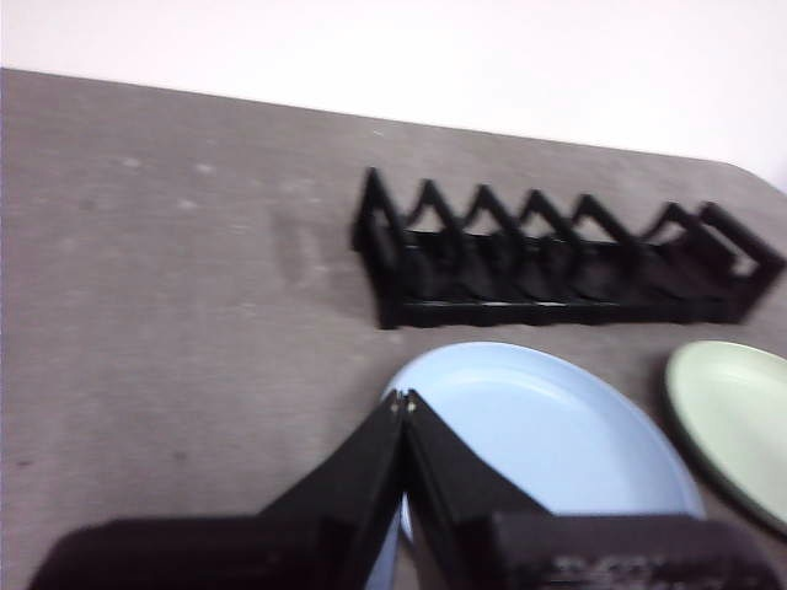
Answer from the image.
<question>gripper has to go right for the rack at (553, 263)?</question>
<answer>yep</answer>
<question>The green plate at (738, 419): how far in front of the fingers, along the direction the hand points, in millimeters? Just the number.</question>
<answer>274</answer>
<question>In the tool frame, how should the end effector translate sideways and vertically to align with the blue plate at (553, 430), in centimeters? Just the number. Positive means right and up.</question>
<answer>(10.4, -15.0)</answer>
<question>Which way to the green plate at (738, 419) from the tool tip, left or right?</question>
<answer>right</answer>
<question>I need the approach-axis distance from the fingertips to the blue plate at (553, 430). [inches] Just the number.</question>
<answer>8.4</answer>
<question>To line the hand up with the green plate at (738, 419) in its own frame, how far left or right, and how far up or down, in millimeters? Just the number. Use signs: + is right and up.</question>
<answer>(270, -180)</answer>
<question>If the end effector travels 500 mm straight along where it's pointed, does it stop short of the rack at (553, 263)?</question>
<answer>nope</answer>
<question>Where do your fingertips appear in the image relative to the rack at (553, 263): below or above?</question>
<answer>below</answer>
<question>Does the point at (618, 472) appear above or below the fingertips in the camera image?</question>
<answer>below</answer>
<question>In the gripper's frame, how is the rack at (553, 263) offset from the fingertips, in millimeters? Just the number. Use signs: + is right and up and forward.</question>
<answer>(137, -78, 370)</answer>
